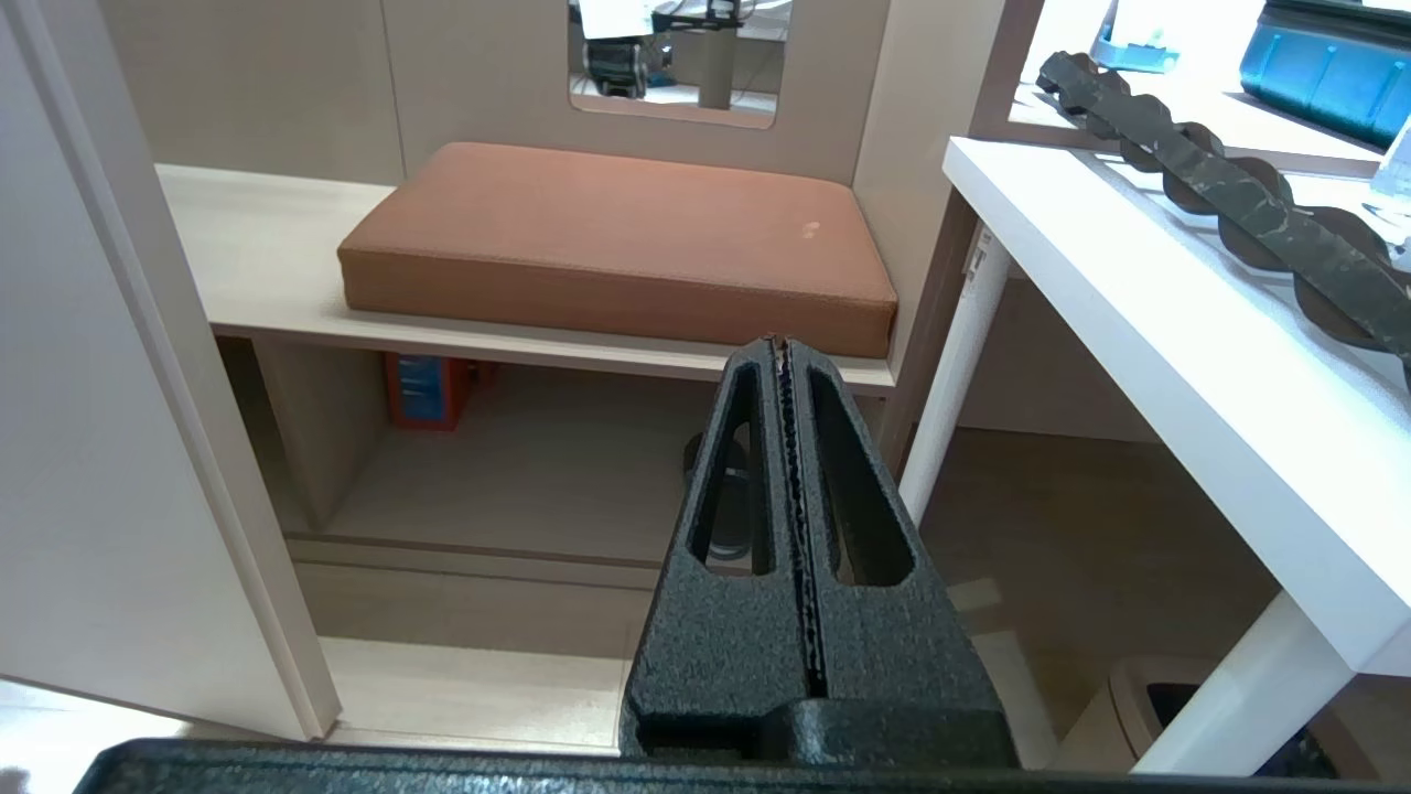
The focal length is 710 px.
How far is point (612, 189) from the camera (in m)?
1.04
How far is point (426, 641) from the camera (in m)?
0.98
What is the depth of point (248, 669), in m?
0.78
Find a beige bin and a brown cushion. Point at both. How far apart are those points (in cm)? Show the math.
Beige bin: at (1115, 731), depth ~ 69.9 cm
Brown cushion: at (551, 238), depth ~ 88.5 cm
Offset in the image plane ~ 80.4 cm
Depth offset = 88.5 - 69.9 = 18.6 cm
Straight-line distance = sqrt(offset in the image plane**2 + depth offset**2) = sqrt(80.4**2 + 18.6**2) = 82.5 cm
